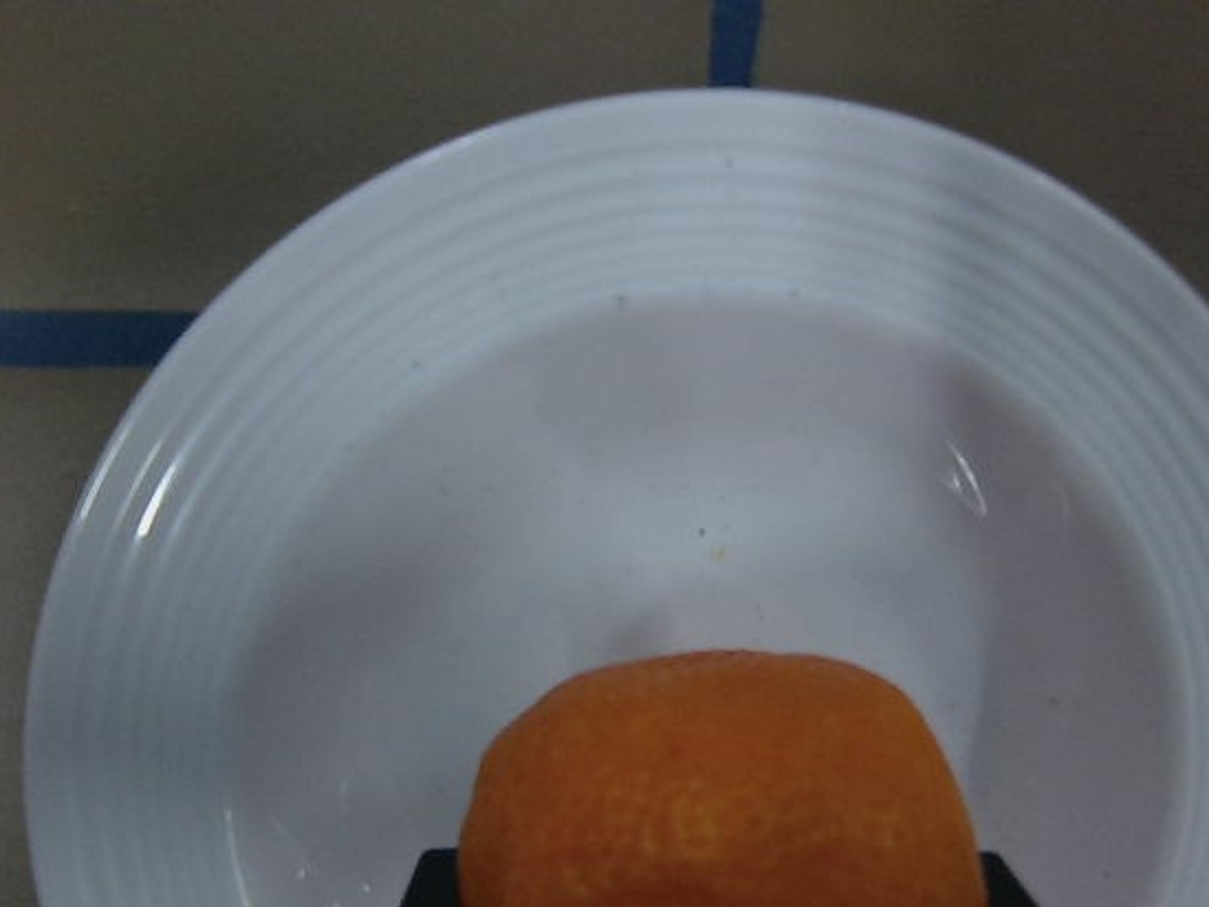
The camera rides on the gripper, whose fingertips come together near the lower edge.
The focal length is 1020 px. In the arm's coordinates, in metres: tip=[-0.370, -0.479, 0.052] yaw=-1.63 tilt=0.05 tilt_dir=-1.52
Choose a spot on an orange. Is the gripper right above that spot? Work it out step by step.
Orange: pixel (719, 859)
Spot straight below the gripper: (703, 897)
Gap right in the picture ~ 0.000 m
Gap up in the picture ~ 0.015 m
Picture right, in the arm's axes = (cos(yaw), sin(yaw)) = (cos(-1.63), sin(-1.63)) = (-0.059, -0.998)
Picture up, in the arm's axes = (-sin(yaw), cos(yaw)) = (0.998, -0.059)
Move = gap right * picture right + gap up * picture up = 0.000 * (-0.059, -0.998) + 0.015 * (0.998, -0.059) = (0.015, -0.001) m
New position = tip + move = (-0.370, -0.479) + (0.015, -0.001) = (-0.355, -0.480) m
Distance to move = sqrt(0.015**2 + (-0.001)**2) = 0.015 m
Lined up (within 0.02 m)? 0.015 < 0.02, so yes
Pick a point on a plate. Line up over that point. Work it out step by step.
Plate: pixel (659, 373)
Spot straight below the gripper: (703, 897)
Gap right in the picture ~ -0.003 m
Gap up in the picture ~ 0.083 m
Picture right, in the arm's axes = (cos(yaw), sin(yaw)) = (cos(-1.63), sin(-1.63)) = (-0.059, -0.998)
Picture up, in the arm's axes = (-sin(yaw), cos(yaw)) = (0.998, -0.059)
Move = gap right * picture right + gap up * picture up = -0.003 * (-0.059, -0.998) + 0.083 * (0.998, -0.059) = (0.083, -0.002) m
New position = tip + move = (-0.370, -0.479) + (0.083, -0.002) = (-0.287, -0.481) m
Distance to move = sqrt(0.083**2 + (-0.002)**2) = 0.083 m
Lined up before the move (within 0.02 m)? 0.083 >= 0.02, so no
